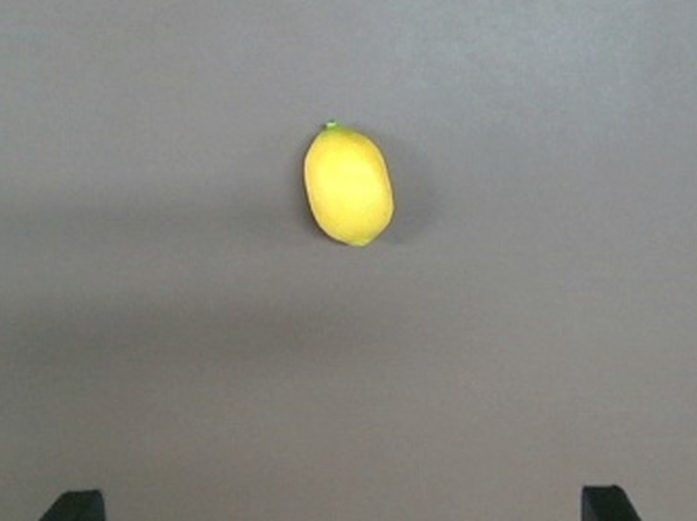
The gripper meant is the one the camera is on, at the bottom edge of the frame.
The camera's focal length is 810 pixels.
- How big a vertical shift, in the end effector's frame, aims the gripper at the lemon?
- up by 22 millimetres
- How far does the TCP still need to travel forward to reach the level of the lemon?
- 408 millimetres
